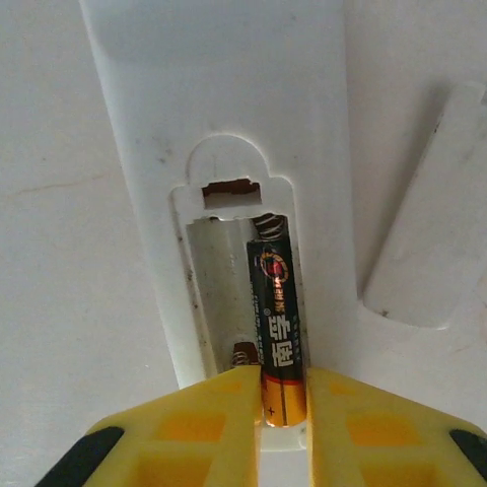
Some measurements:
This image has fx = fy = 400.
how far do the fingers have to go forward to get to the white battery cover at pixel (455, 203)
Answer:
1.6 centimeters
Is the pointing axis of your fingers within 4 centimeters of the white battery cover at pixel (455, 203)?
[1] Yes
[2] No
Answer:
2
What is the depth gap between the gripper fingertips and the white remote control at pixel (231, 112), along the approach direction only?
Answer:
0.8 centimeters
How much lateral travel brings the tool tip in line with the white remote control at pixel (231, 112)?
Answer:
1.0 centimeters left
